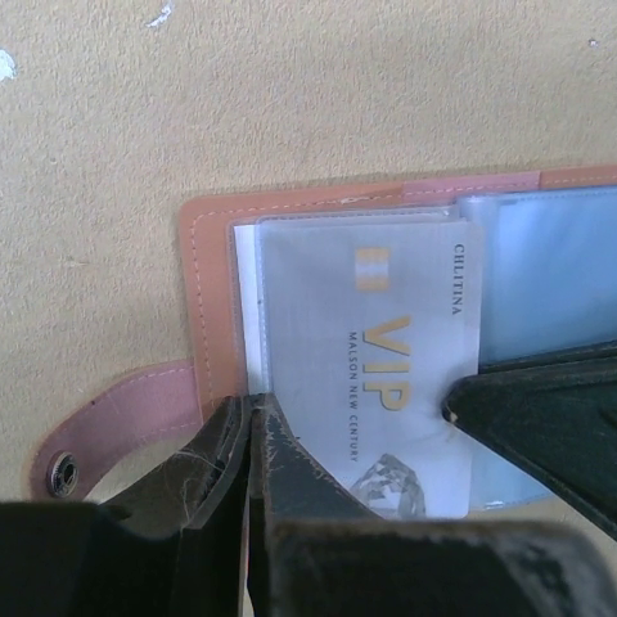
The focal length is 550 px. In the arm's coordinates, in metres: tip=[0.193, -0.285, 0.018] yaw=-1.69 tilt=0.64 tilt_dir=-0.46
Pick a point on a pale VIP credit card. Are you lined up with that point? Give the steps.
Pale VIP credit card: at (369, 295)
Going straight down, the gripper lands at: (246, 395)
Offset right in the picture ≈ 0.030 m
Offset up in the picture ≈ 0.030 m
Picture right, in the arm's axes = (cos(yaw), sin(yaw)) = (cos(-1.69), sin(-1.69)) = (-0.119, -0.993)
Picture up, in the arm's axes = (-sin(yaw), cos(yaw)) = (0.993, -0.119)
Move = offset right × picture right + offset up × picture up = 0.030 × (-0.119, -0.993) + 0.030 × (0.993, -0.119) = (0.026, -0.033) m
Goal = tip + move = (0.193, -0.285) + (0.026, -0.033) = (0.219, -0.318) m
Distance to move = √(0.026² + (-0.033)²) = 0.042 m
Lined up (within 0.02 m)? 0.042 ≥ 0.02, so no
